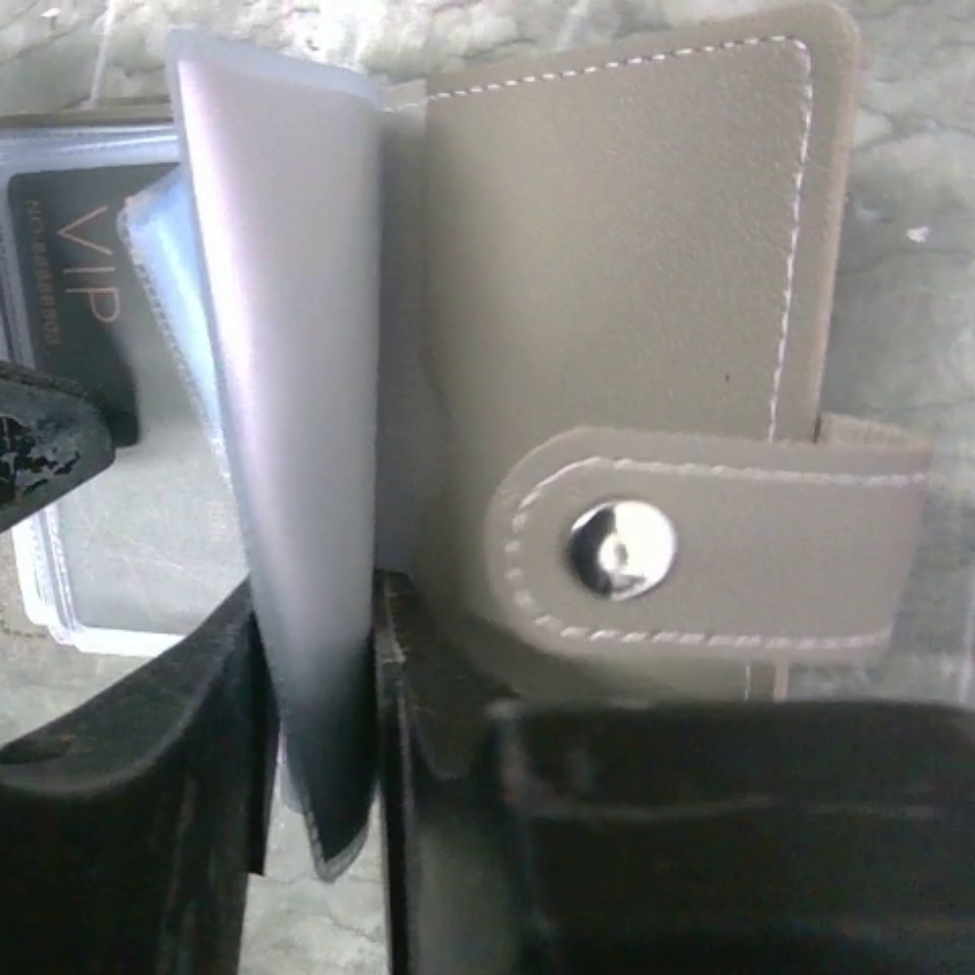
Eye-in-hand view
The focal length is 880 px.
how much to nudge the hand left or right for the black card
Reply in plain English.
Roughly 45 mm left for the black card.
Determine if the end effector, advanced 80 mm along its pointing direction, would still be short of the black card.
No.
